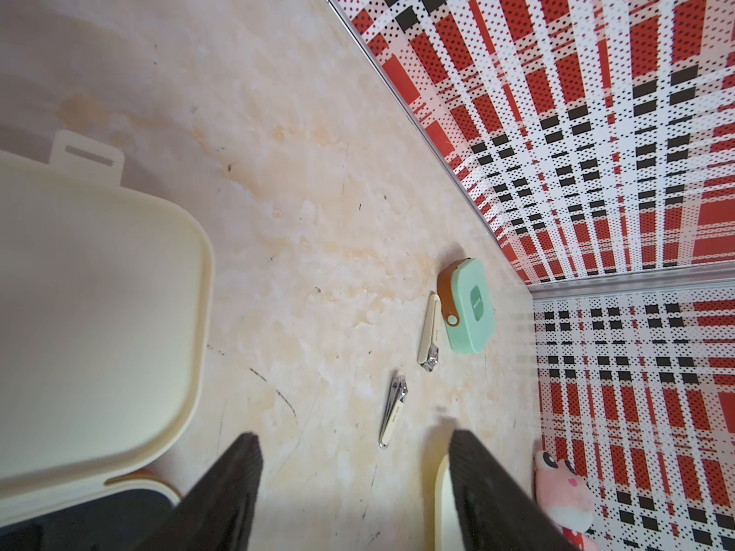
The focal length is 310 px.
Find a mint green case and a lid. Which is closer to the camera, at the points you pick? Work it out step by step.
Mint green case: pixel (470, 326), depth ≈ 38.7 cm
Lid: pixel (60, 274), depth ≈ 11.1 cm
Depths: 11.1 < 38.7
Answer: lid
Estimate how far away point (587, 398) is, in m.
0.72
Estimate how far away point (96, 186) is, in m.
0.12
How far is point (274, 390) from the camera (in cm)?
19.5
